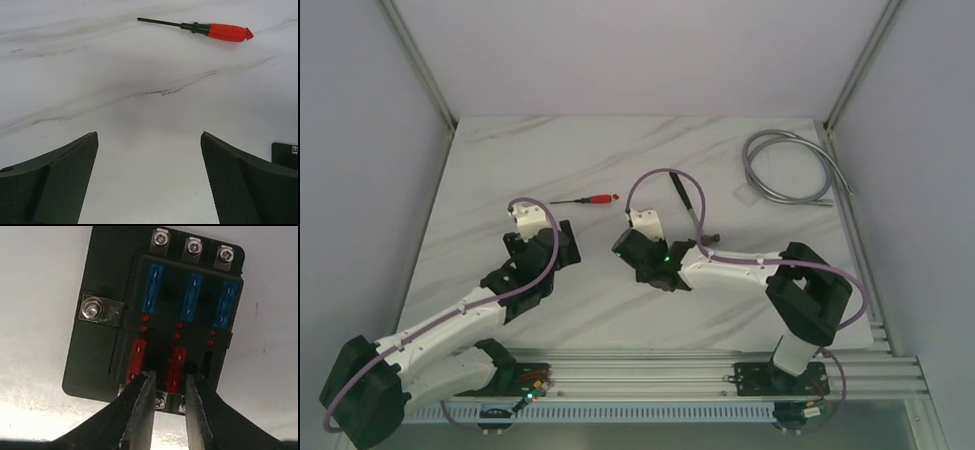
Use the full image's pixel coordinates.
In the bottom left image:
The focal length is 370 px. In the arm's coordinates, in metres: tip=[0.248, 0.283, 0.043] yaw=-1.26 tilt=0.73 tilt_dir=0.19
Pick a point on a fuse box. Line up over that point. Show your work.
Fuse box: at (165, 320)
Where the gripper would land: (161, 375)
Offset right in the picture ~ 0.002 m
Offset up in the picture ~ 0.023 m
Picture right, in the arm's axes = (cos(yaw), sin(yaw)) = (cos(-1.26), sin(-1.26)) = (0.306, -0.952)
Picture up, in the arm's axes = (-sin(yaw), cos(yaw)) = (0.952, 0.306)
Move = offset right * picture right + offset up * picture up = 0.002 * (0.306, -0.952) + 0.023 * (0.952, 0.306) = (0.023, 0.005) m
Goal = tip + move = (0.248, 0.283) + (0.023, 0.005) = (0.271, 0.288) m
Length of the move = sqrt(0.023**2 + 0.005**2) = 0.024 m
Lined up to begin with (within 0.02 m)? 0.024 >= 0.02, so no
